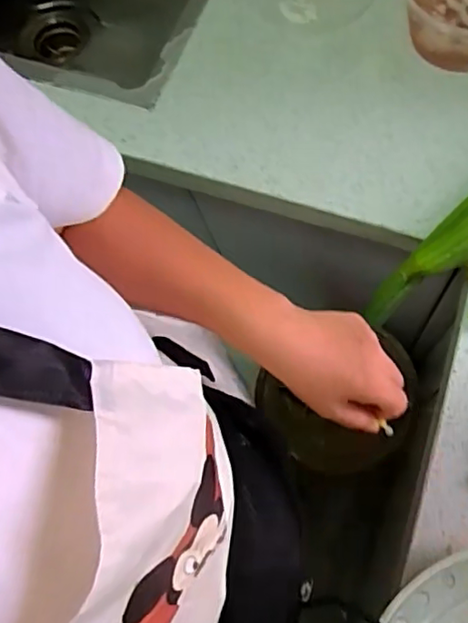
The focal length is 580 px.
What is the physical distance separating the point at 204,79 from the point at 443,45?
0.967 ft

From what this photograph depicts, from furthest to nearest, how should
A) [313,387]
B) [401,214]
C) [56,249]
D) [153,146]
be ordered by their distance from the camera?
[153,146]
[401,214]
[313,387]
[56,249]

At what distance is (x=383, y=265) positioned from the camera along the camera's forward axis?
2.652ft

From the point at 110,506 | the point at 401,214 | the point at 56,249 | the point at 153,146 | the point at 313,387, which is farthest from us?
the point at 153,146

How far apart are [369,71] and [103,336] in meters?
0.543

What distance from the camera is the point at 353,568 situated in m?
1.073

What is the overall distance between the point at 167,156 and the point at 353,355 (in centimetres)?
36.5

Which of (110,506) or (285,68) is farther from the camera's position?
(285,68)

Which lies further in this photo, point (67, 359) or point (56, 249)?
point (56, 249)

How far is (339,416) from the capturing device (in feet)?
1.468

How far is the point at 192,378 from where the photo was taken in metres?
0.323

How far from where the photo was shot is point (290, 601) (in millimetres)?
452

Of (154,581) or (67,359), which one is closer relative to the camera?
(67,359)

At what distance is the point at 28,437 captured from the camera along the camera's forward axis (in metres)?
0.255

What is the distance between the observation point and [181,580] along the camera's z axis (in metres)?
0.339

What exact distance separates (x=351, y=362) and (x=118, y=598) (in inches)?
8.47

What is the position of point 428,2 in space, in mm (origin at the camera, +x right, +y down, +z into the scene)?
(229, -366, 617)

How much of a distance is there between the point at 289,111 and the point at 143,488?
0.524 metres

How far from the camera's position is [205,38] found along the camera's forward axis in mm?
730

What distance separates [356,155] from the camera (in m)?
0.642

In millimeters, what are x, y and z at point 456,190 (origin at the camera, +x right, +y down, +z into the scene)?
(257, -140, 615)

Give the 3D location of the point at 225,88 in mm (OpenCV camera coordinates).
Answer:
(-6, -278, 699)

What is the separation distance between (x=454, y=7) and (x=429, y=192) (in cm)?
21.7
